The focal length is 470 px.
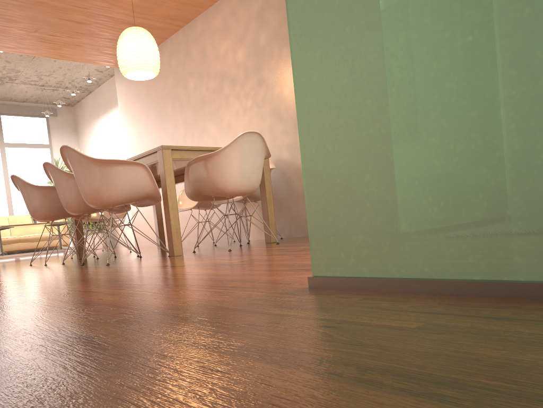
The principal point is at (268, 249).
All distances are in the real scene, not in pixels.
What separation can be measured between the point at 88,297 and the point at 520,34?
1.28 m

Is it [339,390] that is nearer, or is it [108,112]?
[339,390]

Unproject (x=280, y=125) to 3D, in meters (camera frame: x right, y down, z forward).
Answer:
(0.13, -1.30, 4.90)

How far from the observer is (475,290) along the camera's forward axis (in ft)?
2.79

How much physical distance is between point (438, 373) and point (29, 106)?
11895 mm

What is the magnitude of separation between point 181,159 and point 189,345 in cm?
297

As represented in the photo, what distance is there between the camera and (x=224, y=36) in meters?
5.43

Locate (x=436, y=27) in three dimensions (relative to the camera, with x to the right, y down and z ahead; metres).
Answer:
(0.31, -0.41, 0.86)

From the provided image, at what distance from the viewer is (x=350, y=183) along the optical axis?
1.04m

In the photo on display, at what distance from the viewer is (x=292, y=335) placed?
70 centimetres

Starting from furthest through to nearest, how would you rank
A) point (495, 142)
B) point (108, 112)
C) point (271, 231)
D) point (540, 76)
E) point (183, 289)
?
point (108, 112)
point (271, 231)
point (183, 289)
point (495, 142)
point (540, 76)

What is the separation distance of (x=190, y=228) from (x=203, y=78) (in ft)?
6.42

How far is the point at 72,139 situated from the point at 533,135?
38.5 feet

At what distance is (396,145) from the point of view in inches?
37.3

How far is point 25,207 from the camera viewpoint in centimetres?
1037

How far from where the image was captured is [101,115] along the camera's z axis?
9976 mm

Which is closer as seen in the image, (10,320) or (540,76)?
(540,76)

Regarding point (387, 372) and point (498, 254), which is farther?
point (498, 254)

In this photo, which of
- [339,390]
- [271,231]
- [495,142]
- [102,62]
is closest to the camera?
[339,390]

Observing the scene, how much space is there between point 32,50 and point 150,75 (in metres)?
2.56

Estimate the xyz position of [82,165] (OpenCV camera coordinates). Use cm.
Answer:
(-129, -58, 326)

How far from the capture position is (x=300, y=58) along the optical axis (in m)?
1.11

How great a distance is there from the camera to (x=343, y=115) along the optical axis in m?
1.04
